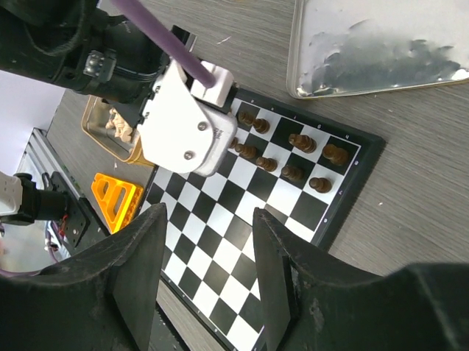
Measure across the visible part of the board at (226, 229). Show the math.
True size ~ 28.1 cm
Endpoints: (181, 299), (305, 112)
Apparent size = sqrt((305 - 181)**2 + (299 - 112)**2) = 224 px
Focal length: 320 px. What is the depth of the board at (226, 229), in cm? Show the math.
Distance from the camera = focal length * true size / apparent size = 320 * 28.1 / 224 = 40.1 cm
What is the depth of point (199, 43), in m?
0.493
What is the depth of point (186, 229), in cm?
43.2
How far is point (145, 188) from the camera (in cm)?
50.1
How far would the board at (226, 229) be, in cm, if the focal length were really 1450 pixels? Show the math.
Distance from the camera = focal length * true size / apparent size = 1450 * 28.1 / 224 = 181.9 cm
